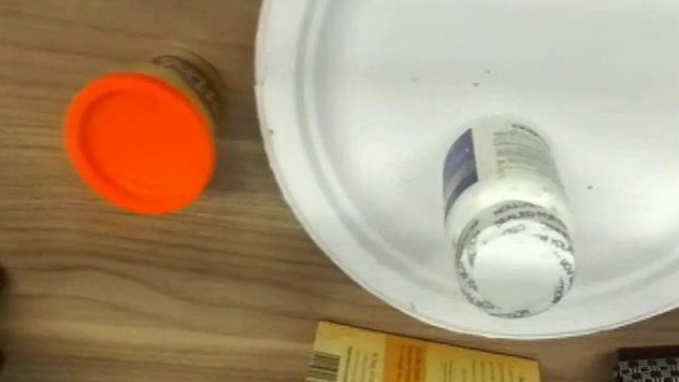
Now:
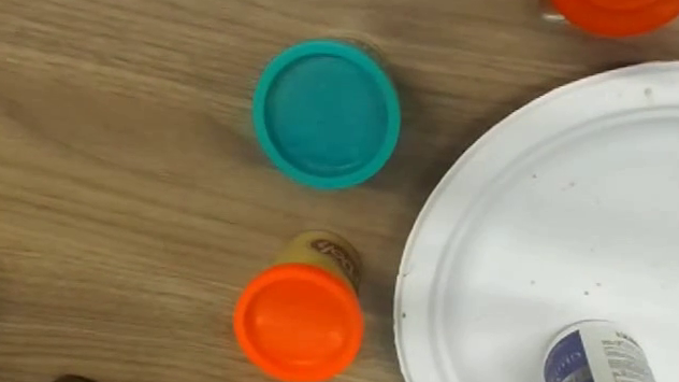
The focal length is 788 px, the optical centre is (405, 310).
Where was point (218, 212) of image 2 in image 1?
[56, 42]
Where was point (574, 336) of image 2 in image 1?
[466, 134]
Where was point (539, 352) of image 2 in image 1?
[436, 160]
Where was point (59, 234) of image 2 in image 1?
out of view
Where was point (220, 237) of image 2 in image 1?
[66, 72]
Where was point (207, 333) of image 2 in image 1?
[83, 186]
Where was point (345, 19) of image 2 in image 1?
out of view
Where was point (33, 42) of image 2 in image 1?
out of view
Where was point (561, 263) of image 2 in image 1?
[441, 51]
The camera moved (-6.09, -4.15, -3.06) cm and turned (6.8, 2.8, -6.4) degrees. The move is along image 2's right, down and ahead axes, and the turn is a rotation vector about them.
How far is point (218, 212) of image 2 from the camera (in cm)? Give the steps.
Match in image 1: (56, 42)
Lens distortion: small
Without the rotation = (56, 42) rotated by (-6.8, -2.8, 6.4) degrees = (49, 100)
Disparity in x = 49 − 218 = -169 px
Pixels from centre = 49 − 405 = -356 px
Depth = (focal length × move right − pixels from centre × move ahead) ÷ disparity = (788 × (-6.09) − (-356) × (-3.06)) ÷ (-169) = (-4798.92 − 1089.36) ÷ (-169) = -5888.28 ÷ (-169) = 34.8 cm
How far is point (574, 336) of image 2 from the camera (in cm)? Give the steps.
Match in image 1: (466, 134)
Lens distortion: small
Without the rotation = (466, 134) rotated by (-6.8, -2.8, 6.4) degrees = (440, 236)
Disparity in x = 440 − 574 = -134 px
Pixels from centre = 440 − 405 = 35 px
Depth = (focal length × move right − pixels from centre × move ahead) ÷ disparity = (788 × (-6.09) − 35 × (-3.06)) ÷ (-134) = (-4798.92 − (-107.1)) ÷ (-134) = -4691.82 ÷ (-134) = 35.0 cm
